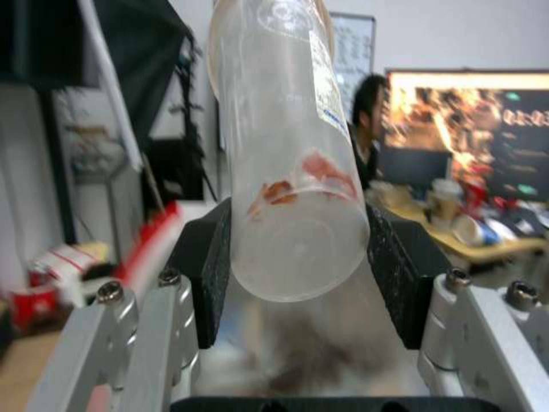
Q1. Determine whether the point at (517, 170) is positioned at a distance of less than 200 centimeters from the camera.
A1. Yep.

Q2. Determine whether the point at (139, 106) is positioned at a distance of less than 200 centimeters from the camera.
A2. Yep.

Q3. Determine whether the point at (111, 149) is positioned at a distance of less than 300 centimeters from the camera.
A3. Yep.

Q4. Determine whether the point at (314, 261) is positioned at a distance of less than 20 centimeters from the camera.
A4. Yep.

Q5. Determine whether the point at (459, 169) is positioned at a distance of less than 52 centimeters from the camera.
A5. Nope.

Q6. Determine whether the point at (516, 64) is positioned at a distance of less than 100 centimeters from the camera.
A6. Nope.

